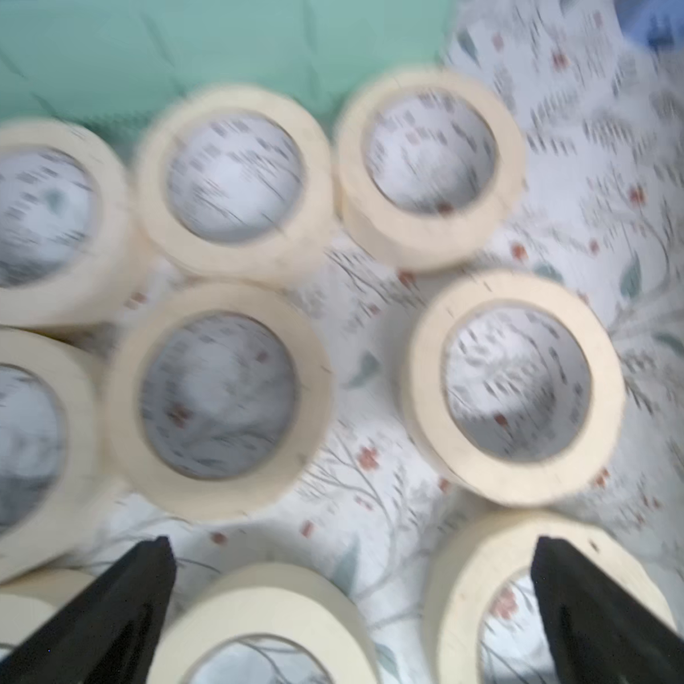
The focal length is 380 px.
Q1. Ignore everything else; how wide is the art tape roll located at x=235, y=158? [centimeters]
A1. 11.1 cm

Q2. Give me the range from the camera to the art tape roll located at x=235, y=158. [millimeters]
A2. 262 mm

